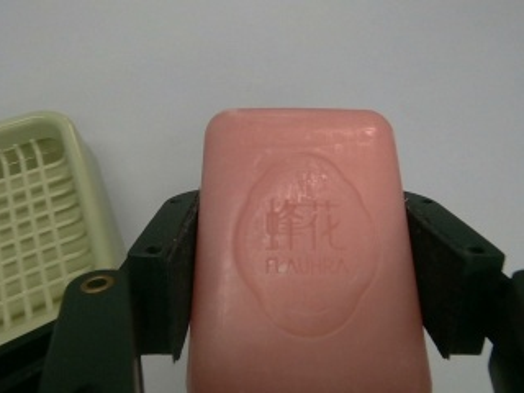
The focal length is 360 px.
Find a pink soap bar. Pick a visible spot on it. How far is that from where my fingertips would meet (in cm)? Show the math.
Where the fingertips would meet: pixel (289, 220), depth ≈ 11.4 cm
Pink soap bar: pixel (308, 326), depth ≈ 7.3 cm
Ahead = object depth - fingertip depth = 7.3 - 11.4 = -4.1 cm
Right of the fingertips ≈ 0.1 cm
Down from the fingertips ≈ 1.9 cm
Straight-line distance = sqrt(ahead^2 + right^2 + down^2) = sqrt((-4.1)^2 + 0.1^2 + 1.9^2) = 4.5 cm
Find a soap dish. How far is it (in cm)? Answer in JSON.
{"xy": [13, 231], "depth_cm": 17.6}
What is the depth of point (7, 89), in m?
0.246
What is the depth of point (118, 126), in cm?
23.3
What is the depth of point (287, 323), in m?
0.074
